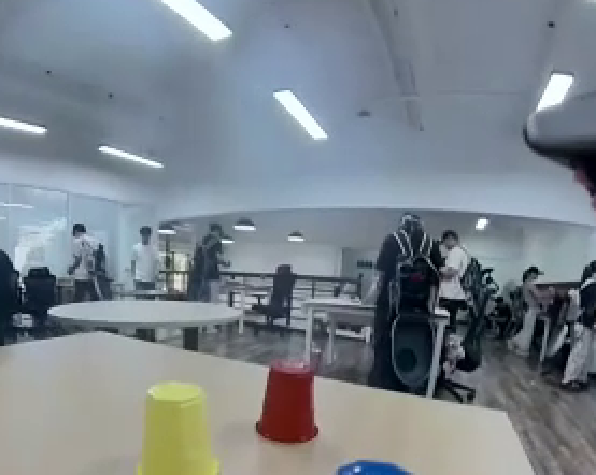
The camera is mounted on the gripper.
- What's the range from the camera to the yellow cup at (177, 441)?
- 0.20 metres
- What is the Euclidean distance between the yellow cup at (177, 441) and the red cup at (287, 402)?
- 0.13 metres
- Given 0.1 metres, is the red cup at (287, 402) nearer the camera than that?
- no
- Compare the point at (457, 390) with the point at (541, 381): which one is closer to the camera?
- the point at (457, 390)
